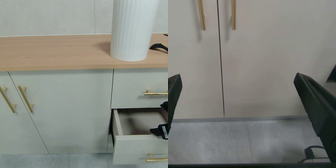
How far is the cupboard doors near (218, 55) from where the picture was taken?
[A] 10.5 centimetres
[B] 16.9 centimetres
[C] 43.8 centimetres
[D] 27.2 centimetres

C

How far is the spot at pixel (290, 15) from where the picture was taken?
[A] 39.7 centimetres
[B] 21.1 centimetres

A

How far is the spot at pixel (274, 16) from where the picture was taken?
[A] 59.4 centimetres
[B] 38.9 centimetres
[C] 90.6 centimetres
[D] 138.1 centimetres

B

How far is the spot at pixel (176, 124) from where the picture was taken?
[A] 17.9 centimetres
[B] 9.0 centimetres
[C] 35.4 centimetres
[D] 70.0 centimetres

D

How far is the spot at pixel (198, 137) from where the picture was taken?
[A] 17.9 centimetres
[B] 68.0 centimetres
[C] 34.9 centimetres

B

